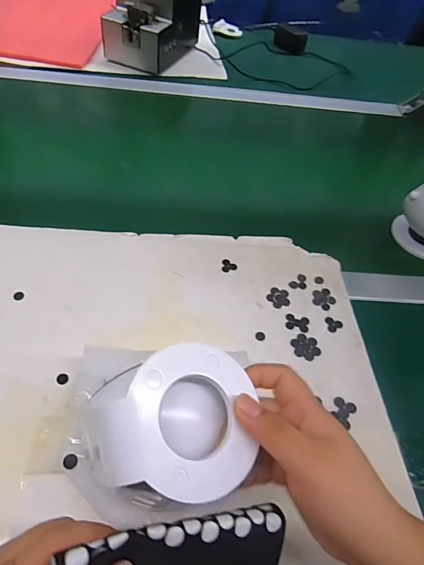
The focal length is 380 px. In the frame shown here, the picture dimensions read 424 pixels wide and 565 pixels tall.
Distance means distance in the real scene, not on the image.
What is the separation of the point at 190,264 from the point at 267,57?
591 mm

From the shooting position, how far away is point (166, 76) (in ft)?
2.415

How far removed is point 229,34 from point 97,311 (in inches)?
32.67

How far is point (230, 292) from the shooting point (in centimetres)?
43.7

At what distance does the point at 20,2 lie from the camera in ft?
2.840

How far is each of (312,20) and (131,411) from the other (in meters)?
1.206

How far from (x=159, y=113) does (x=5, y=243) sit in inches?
38.22

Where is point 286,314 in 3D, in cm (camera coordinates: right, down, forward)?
(8.1, 3.5, 42.7)

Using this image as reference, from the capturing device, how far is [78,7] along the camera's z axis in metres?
0.881

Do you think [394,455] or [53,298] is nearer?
[394,455]

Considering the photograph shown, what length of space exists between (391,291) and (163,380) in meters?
0.519

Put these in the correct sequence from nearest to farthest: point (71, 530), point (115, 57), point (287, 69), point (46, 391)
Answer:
point (71, 530) → point (46, 391) → point (115, 57) → point (287, 69)

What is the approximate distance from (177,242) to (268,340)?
15.8cm

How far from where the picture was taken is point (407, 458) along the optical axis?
0.358 m

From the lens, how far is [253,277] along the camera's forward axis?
45.0 centimetres

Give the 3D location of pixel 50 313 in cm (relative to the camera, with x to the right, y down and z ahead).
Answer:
(-16.6, 3.2, 38.2)

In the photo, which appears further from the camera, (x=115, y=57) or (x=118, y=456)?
(x=115, y=57)

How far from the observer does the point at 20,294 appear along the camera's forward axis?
38.8 cm

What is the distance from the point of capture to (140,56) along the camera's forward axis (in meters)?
0.707

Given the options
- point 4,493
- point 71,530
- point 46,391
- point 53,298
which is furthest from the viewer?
point 53,298

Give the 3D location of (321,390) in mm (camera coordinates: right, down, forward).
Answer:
(104, 104, 378)

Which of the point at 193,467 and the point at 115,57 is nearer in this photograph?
the point at 193,467

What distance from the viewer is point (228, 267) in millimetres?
451
